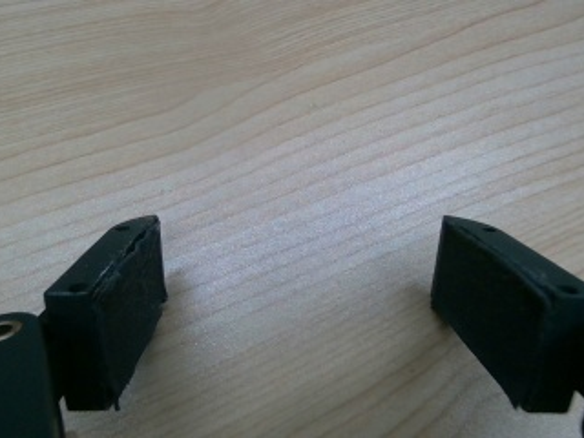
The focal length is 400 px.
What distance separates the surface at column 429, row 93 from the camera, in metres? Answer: Close to 0.145 m.
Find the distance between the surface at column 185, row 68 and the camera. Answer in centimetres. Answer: 14.2 cm.
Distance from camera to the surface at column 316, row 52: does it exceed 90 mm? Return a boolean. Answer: True
